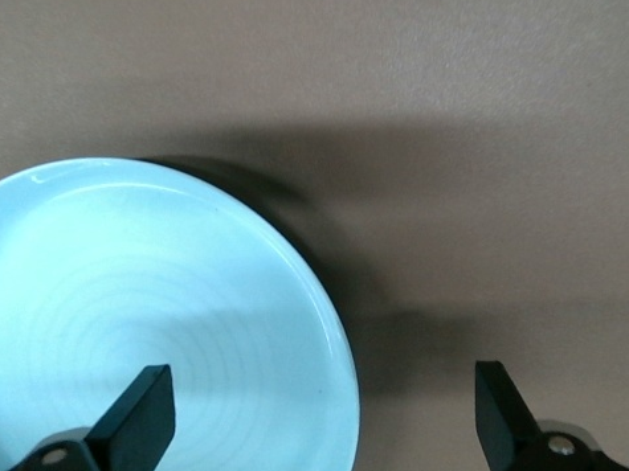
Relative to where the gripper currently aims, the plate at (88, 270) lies 9.9 cm to the left and 2.0 cm up.
